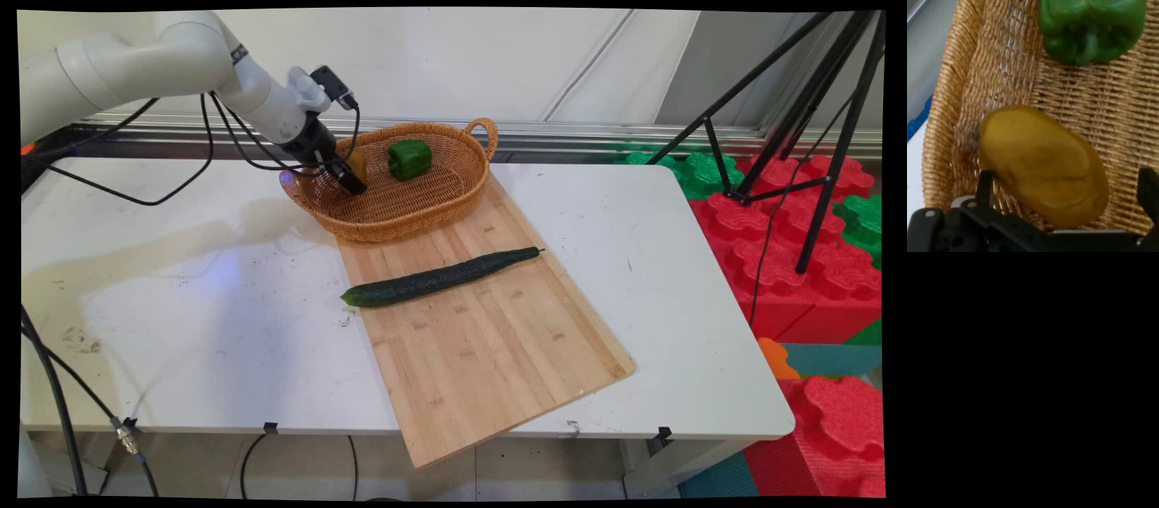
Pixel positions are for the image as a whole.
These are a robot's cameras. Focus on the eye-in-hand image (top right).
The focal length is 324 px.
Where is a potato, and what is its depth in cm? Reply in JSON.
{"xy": [1043, 163], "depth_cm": 18.5}
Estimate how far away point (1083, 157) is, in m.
0.18
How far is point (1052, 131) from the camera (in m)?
0.19
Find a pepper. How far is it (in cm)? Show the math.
Location: (1092, 23)
Edges: (1040, 29), (1142, 29)
Size in the image = 1142 - 1040 = 102 px
Physical size: about 6.2 cm
Depth = focal length * physical size / size in the image = 324 * 6.2 / 102 = 19.7 cm
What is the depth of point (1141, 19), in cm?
19.1
